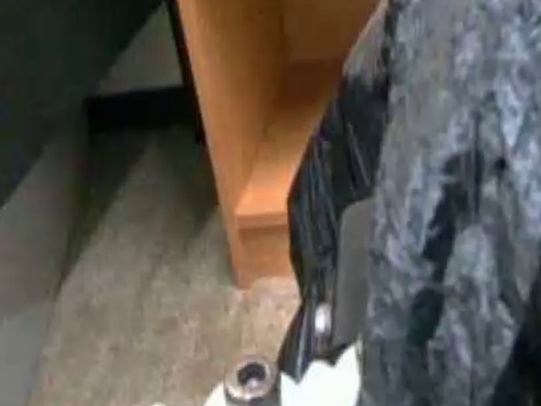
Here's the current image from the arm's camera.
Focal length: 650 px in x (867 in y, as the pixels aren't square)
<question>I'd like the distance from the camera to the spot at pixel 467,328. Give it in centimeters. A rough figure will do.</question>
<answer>About 6 centimeters.</answer>
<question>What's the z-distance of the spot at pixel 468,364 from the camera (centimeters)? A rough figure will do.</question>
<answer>About 6 centimeters.</answer>
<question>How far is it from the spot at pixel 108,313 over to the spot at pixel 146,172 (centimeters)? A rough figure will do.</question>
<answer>About 23 centimeters.</answer>
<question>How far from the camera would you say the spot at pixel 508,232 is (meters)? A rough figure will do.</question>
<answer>About 0.06 meters.</answer>
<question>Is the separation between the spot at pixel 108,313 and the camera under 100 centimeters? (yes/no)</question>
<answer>Yes.</answer>
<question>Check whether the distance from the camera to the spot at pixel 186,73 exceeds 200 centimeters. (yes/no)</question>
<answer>No.</answer>
